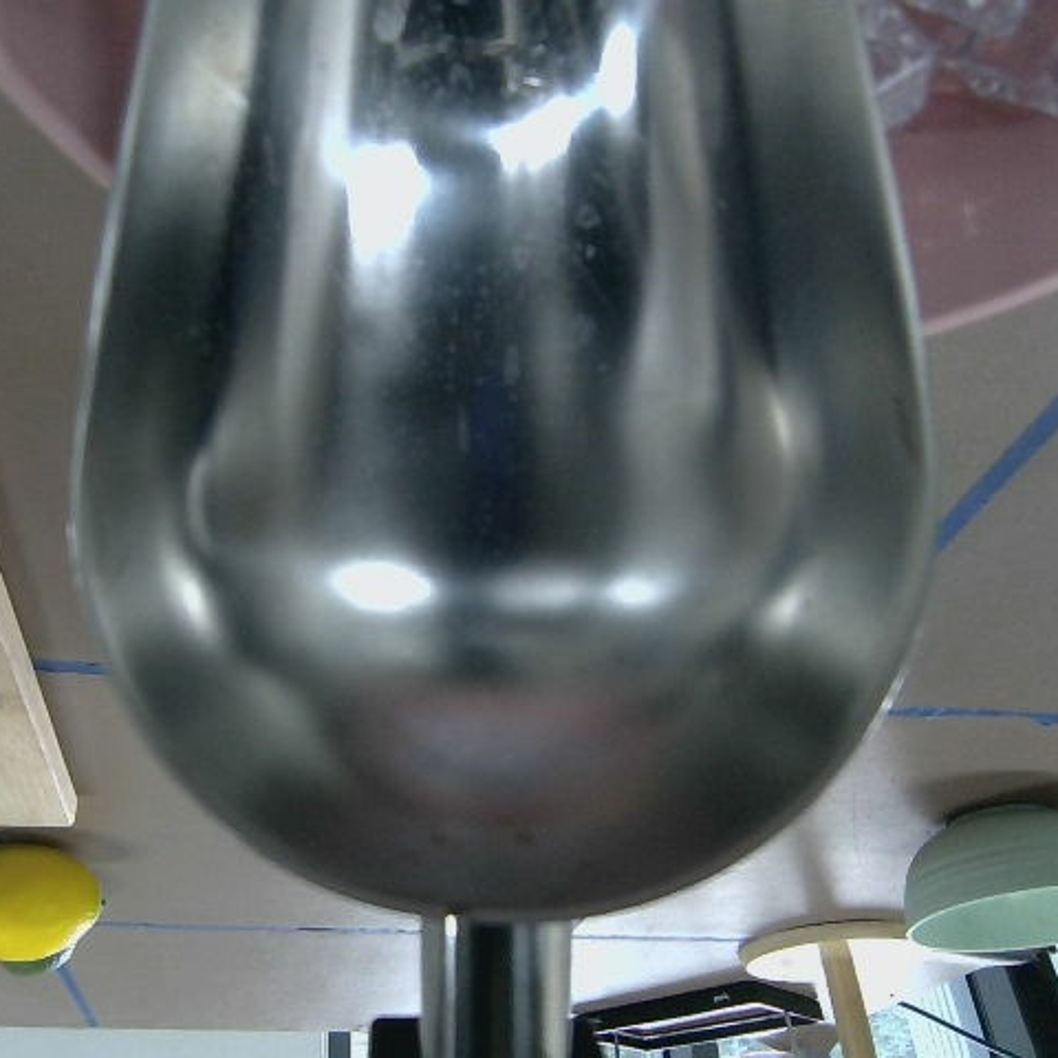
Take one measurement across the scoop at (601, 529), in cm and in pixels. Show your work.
True span ≈ 9.2 cm
Edge pixels: (73, 529), (929, 529)
Apparent span = 929 - 73 = 856 px
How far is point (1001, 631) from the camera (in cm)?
42.0
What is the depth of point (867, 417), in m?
0.10
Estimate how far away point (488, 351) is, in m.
0.10
